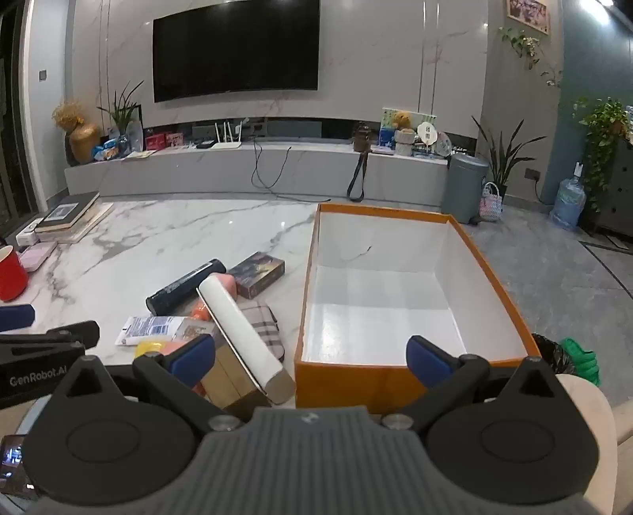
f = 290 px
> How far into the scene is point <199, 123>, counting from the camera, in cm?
188.0 cm
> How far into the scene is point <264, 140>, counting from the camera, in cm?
186.5 cm
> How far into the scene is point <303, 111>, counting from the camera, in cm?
180.0 cm
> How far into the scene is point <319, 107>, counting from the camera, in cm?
177.7 cm
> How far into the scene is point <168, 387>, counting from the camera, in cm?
6.7 cm
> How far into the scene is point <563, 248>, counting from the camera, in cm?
145.4 cm
